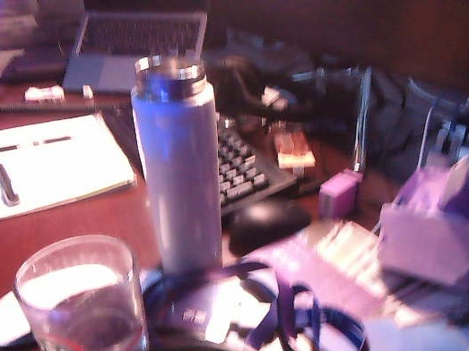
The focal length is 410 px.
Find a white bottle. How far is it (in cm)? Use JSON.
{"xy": [171, 96], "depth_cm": 31.2}
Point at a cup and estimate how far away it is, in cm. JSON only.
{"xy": [77, 303], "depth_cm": 25.2}
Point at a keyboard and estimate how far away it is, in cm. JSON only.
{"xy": [251, 178], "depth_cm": 51.6}
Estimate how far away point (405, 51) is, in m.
0.519
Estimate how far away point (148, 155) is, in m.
0.343
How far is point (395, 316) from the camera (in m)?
0.353
